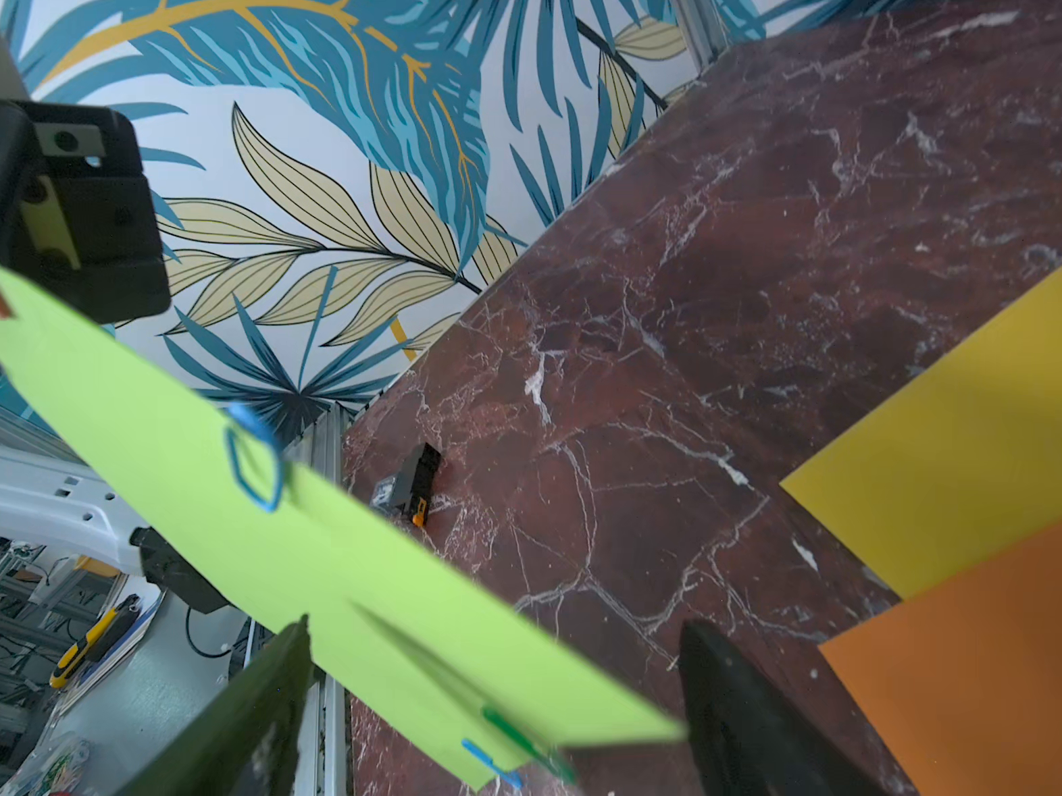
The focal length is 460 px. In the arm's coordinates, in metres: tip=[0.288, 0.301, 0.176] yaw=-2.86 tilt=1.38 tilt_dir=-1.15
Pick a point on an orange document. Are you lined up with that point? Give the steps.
Orange document: pixel (997, 679)
Spot straight below the gripper: (495, 644)
Error right in the picture ≈ 0.101 m
Error up in the picture ≈ 0.022 m, ignoring height (the point only appears below the landing spot because of the viewpoint)
Picture right, in the arm's axes = (cos(yaw), sin(yaw)) = (cos(-2.86), sin(-2.86)) = (-0.961, -0.278)
Picture up, in the arm's axes = (-sin(yaw), cos(yaw)) = (0.278, -0.961)
Move = error right × picture right + error up × picture up = 0.101 × (-0.961, -0.278) + 0.022 × (0.278, -0.961) = (-0.091, -0.049) m
Target = tip + move = (0.288, 0.301) + (-0.091, -0.049) = (0.197, 0.252) m
Length of the move = √((-0.091)² + (-0.049)²) = 0.103 m
Lined up (within 0.02 m)? 0.103 ≥ 0.02, so no
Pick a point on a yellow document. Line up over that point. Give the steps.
Yellow document: pixel (1015, 434)
Spot straight below the gripper: (495, 644)
Error right in the picture ≈ 0.159 m
Error up in the picture ≈ 0.097 m
Picture right, in the arm's axes = (cos(yaw), sin(yaw)) = (cos(-2.86), sin(-2.86)) = (-0.961, -0.278)
Picture up, in the arm's axes = (-sin(yaw), cos(yaw)) = (0.278, -0.961)
Move = error right × picture right + error up × picture up = 0.159 × (-0.961, -0.278) + 0.097 × (0.278, -0.961) = (-0.126, -0.137) m
Target = tip + move = (0.288, 0.301) + (-0.126, -0.137) = (0.162, 0.164) m
Length of the move = √((-0.126)² + (-0.137)²) = 0.186 m
Lined up before the move (within 0.02 m)? 0.186 ≥ 0.02, so no
